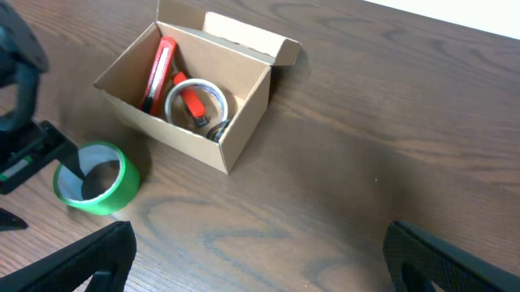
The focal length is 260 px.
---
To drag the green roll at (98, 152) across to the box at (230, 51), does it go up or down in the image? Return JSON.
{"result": "up"}
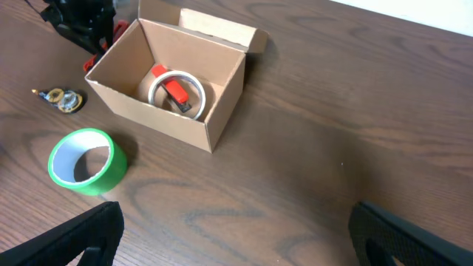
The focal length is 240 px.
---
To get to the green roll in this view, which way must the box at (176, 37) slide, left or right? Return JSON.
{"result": "left"}
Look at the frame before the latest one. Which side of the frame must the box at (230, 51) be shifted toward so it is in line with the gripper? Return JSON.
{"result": "right"}
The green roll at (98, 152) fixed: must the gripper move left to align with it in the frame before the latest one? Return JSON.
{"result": true}
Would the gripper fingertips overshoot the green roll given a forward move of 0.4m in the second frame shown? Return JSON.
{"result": true}
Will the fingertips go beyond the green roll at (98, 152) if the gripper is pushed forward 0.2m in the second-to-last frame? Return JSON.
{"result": false}
